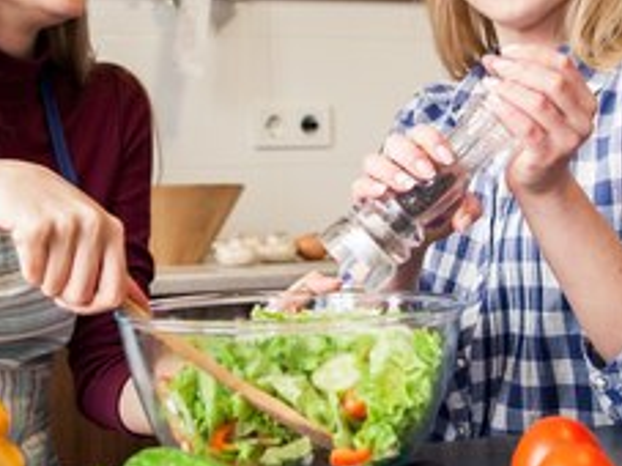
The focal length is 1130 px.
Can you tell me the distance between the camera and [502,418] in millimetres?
1284

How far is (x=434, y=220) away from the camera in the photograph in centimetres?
111

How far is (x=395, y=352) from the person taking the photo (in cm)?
85

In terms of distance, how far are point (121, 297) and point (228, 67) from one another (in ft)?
6.61

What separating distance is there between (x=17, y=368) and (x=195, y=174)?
152 cm

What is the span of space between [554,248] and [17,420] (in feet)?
2.08

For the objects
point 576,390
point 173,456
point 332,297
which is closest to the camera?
point 173,456

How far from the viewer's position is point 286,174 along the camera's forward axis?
112 inches

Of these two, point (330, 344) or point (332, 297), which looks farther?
point (332, 297)

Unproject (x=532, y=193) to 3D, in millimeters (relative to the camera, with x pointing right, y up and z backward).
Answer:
(192, 36, -990)

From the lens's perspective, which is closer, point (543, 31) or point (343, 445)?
point (343, 445)

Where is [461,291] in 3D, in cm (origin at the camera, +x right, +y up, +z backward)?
(18, -7, -134)

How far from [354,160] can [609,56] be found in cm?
161

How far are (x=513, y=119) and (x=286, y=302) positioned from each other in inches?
10.6

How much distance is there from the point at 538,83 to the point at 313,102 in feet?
6.48

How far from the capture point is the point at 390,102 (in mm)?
2928

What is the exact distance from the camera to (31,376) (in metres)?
1.31

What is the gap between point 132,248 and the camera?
1.47 metres

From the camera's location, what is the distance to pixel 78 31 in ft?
4.86

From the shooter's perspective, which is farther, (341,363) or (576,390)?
(576,390)

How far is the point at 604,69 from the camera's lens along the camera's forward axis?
128 centimetres

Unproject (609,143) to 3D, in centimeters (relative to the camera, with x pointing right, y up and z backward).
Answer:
(33, 10, -125)

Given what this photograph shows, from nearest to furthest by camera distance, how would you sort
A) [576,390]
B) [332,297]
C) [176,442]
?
[176,442] → [332,297] → [576,390]
